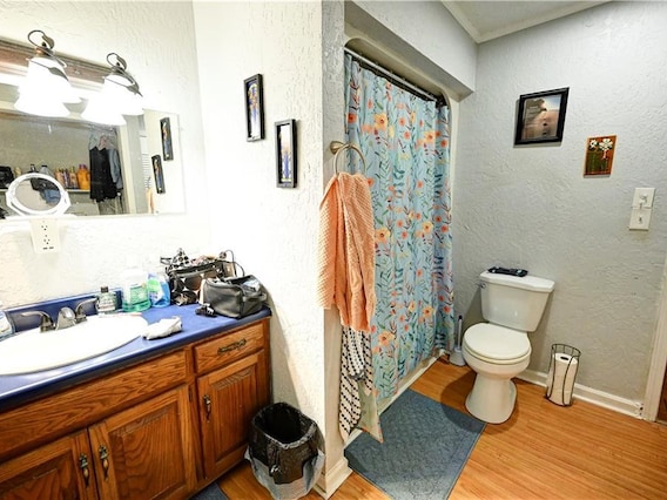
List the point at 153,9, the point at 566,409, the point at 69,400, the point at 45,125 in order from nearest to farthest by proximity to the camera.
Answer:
the point at 69,400 → the point at 45,125 → the point at 153,9 → the point at 566,409

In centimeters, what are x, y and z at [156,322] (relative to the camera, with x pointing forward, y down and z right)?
(122, 30, -74)

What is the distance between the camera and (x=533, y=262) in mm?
2051

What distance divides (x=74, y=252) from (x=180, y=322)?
0.61 metres

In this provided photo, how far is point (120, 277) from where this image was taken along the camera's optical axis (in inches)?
55.3

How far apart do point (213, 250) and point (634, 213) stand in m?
2.45

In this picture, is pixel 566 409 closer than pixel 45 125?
No

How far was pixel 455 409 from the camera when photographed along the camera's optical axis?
73.2 inches

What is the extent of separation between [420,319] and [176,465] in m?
1.60

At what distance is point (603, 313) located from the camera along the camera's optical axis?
1.85 m

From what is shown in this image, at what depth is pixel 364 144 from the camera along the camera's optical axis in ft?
4.83

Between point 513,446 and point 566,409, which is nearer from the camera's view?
point 513,446

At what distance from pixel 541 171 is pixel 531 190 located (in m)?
0.13

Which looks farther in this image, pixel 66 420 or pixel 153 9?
pixel 153 9

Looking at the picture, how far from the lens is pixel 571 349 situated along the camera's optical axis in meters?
1.98

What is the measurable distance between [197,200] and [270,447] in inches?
51.4

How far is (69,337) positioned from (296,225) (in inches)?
38.4

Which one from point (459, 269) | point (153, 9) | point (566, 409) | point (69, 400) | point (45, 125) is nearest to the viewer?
point (69, 400)

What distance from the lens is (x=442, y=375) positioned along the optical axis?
222cm

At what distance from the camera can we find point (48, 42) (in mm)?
1111

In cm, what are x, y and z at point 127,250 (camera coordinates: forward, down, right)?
(143, 0, -101)

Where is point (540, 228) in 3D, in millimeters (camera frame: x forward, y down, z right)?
(2001, -146, 1393)

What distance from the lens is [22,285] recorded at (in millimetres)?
1171
